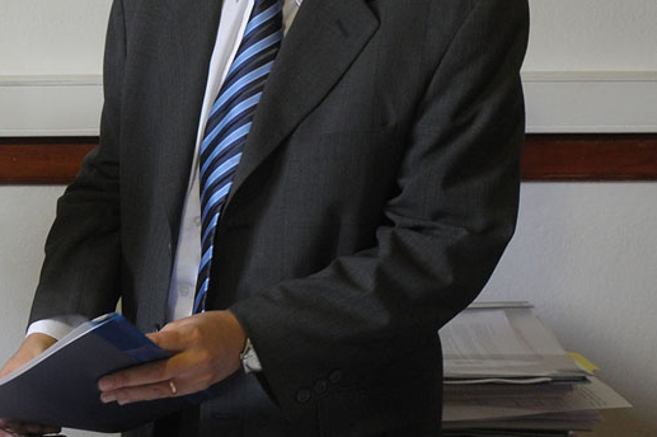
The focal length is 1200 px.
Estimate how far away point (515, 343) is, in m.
2.236
